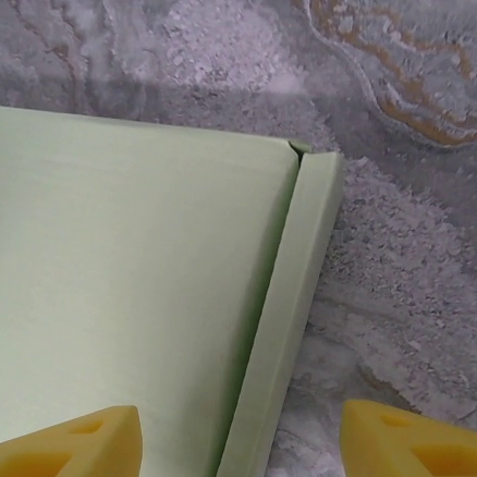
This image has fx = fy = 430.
Tell me whether the hand should shift up or down, as the wrist camera sees it, to point at the paper box at <92, 261>.
up

do i go right to grab the paper box at <92, 261>?
no

